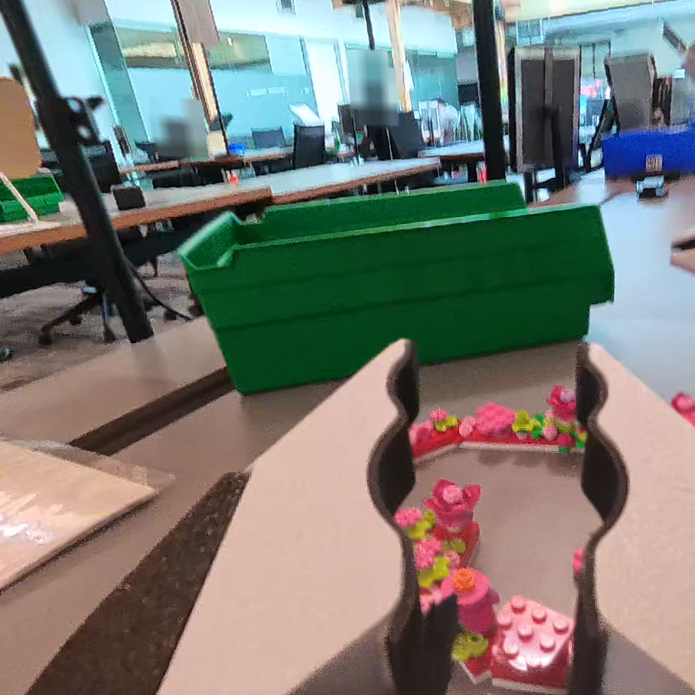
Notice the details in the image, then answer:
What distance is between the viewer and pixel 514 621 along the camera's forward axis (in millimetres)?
179

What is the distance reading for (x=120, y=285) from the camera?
0.636 m

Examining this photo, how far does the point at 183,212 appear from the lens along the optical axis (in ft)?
6.510

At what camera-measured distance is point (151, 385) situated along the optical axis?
51.9 centimetres

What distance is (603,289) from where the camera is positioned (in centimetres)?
42.7
